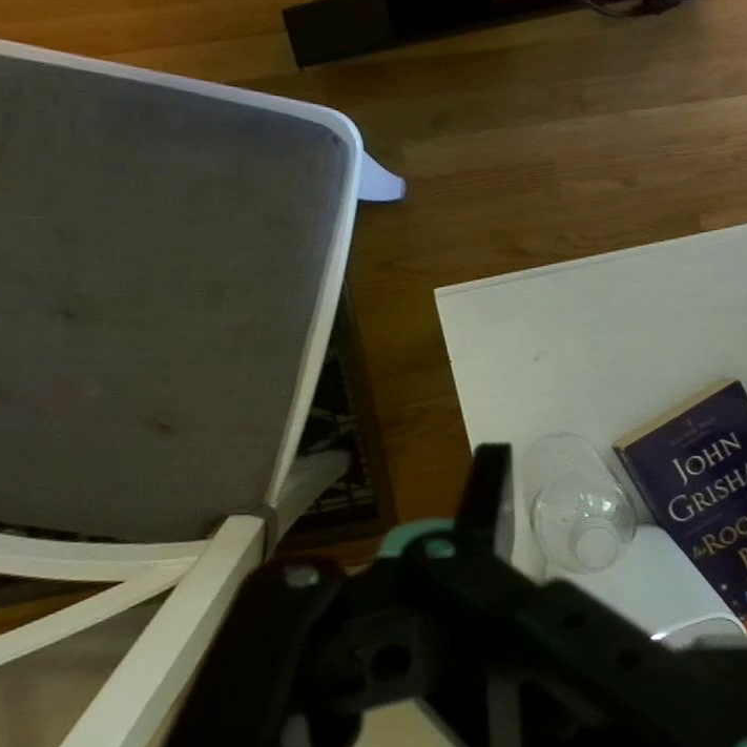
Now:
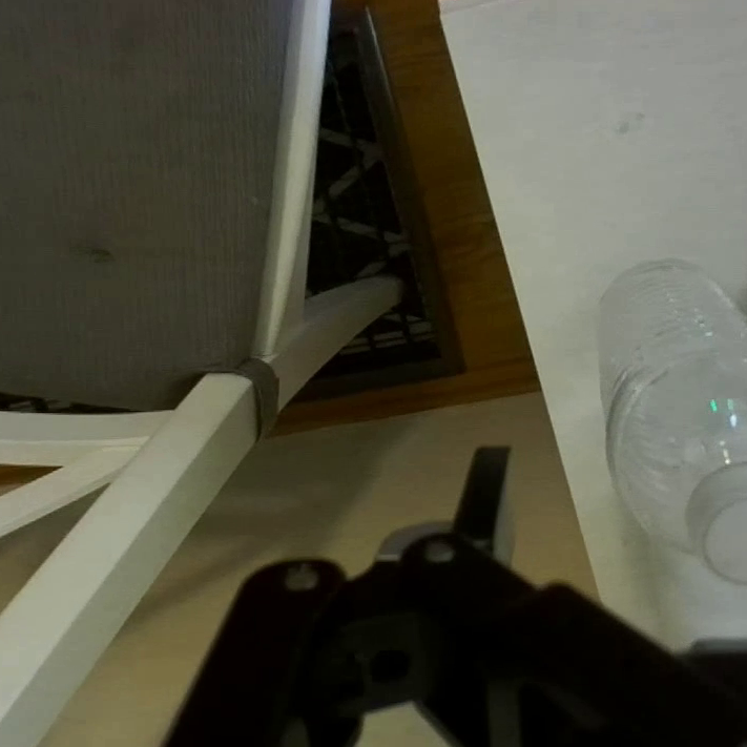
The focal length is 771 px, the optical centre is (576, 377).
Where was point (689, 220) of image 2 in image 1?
[575, 409]
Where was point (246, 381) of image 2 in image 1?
[260, 520]
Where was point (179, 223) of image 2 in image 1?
[226, 407]
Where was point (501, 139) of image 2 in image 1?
[467, 363]
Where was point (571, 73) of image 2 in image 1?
[507, 328]
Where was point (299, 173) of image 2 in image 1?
[313, 374]
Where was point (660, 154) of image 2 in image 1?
[557, 373]
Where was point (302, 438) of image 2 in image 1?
hidden
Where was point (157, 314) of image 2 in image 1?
[199, 471]
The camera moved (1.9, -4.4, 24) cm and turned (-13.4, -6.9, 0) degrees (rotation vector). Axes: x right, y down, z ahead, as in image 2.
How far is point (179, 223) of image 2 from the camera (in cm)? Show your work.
Same point in image 1: (226, 407)
Lens distortion: small
With the camera's turn undone = (226, 407) rotated by (13.4, 6.9, 0) degrees = (328, 227)
Disparity in x = 328 - 179 = 149 px
Pixels from centre = 328 - 576 = -248 px
Depth = (focal length × move right - pixels from centre × move ahead) / disparity = (771 × 1.9 - (-248) × 24) / 149 = (1464.9 - (-5952)) / 149 = 7416.9 / 149 = 49.8 cm
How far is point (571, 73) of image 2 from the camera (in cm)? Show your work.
Same point in image 1: (507, 328)
Lens distortion: small
With the camera's turn undone = (507, 328) rotated by (13.4, 6.9, 0) degrees = (599, 141)
Disparity in y = 141 - 73 = 68 px
Pixels from centre = 141 - 377 = -236 px
Depth = (focal length × move down - pixels from centre × move ahead) / disparity = (771 × (-4.4) - (-236) × 24) / 68 = (-3392.4 - (-5664)) / 68 = 2271.6 / 68 = 33.4 cm
